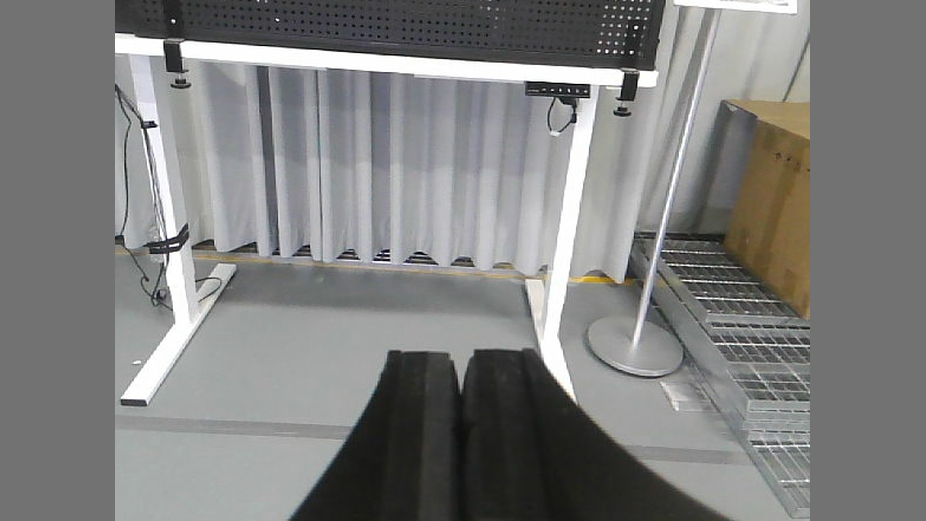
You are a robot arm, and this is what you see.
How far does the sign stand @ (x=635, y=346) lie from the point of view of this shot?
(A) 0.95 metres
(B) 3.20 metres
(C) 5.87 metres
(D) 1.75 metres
(D)
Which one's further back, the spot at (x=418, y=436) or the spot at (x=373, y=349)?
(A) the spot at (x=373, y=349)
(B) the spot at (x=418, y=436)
(A)
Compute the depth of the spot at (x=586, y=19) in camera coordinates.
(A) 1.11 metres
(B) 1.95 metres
(A)
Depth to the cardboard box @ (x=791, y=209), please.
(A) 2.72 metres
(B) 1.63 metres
(B)
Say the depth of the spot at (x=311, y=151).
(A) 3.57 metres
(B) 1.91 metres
(B)
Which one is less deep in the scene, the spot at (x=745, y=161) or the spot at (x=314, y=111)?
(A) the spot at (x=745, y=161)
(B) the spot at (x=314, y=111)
(B)
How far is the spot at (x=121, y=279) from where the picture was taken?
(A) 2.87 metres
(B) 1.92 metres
(B)
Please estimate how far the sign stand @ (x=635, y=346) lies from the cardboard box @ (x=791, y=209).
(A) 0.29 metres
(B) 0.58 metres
(B)
